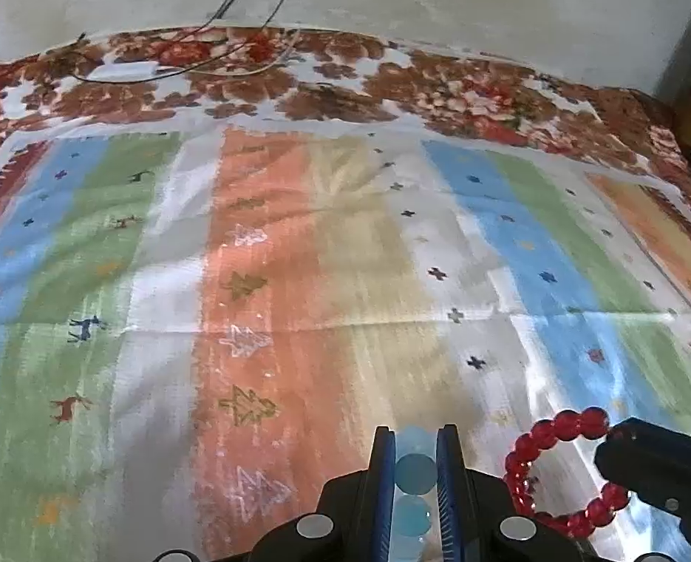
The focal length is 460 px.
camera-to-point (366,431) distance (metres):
0.309
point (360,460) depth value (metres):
0.290
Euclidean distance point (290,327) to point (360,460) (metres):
0.131
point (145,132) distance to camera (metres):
0.619
